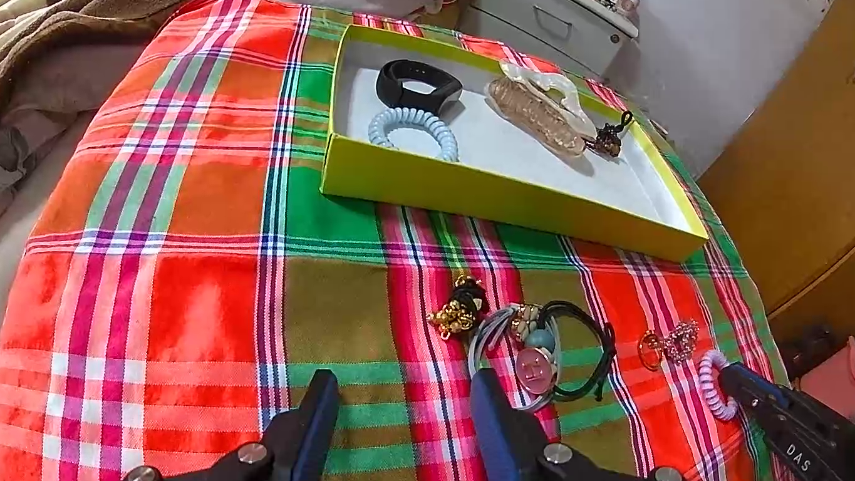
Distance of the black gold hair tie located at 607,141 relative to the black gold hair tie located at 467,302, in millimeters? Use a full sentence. The segment joining the black gold hair tie located at 467,302 and the black gold hair tie located at 607,141 has a length of 240 mm.
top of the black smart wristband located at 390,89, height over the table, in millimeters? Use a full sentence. Measured up from the table, the highest point of the black smart wristband located at 390,89 is at 20 mm.
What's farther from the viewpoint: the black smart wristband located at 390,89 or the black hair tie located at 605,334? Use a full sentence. Out of the black smart wristband located at 390,89 and the black hair tie located at 605,334, the one further from the camera is the black smart wristband.
